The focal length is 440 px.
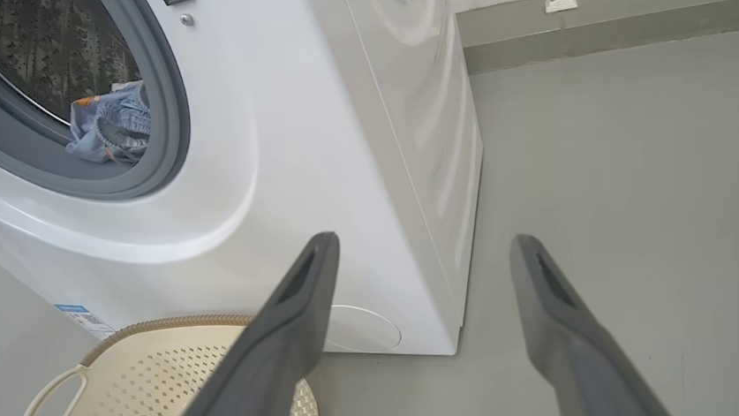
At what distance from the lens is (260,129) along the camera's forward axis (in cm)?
30.5

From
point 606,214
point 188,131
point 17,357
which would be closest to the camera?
point 188,131

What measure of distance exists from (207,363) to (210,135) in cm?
31.7

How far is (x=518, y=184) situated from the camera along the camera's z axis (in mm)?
634

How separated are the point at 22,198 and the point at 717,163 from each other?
0.84 metres

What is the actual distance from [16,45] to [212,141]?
13.43 inches

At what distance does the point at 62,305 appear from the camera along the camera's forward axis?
0.62 m

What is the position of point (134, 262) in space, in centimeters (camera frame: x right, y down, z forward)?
(-24.6, 5.7, 48.0)

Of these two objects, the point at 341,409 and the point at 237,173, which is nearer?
the point at 237,173

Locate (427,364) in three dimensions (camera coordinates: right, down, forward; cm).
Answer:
(6.6, 17.4, 48.9)

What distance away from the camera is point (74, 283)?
22.02 inches

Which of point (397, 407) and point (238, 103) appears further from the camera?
point (397, 407)

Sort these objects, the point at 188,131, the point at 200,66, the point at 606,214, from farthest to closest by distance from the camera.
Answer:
the point at 606,214, the point at 188,131, the point at 200,66

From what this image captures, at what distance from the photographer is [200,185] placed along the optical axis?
39.1 cm

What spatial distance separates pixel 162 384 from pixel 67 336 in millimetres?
318

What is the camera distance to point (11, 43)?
0.49 metres

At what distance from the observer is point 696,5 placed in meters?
0.71

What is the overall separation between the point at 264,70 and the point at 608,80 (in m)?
0.71

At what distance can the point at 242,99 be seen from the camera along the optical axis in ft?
0.98

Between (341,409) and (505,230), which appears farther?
(505,230)

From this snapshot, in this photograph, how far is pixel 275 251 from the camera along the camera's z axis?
40.2 centimetres

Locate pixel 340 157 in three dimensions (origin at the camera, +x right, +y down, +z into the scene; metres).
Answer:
(-0.020, -0.035, 0.303)

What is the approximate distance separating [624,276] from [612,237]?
0.06m
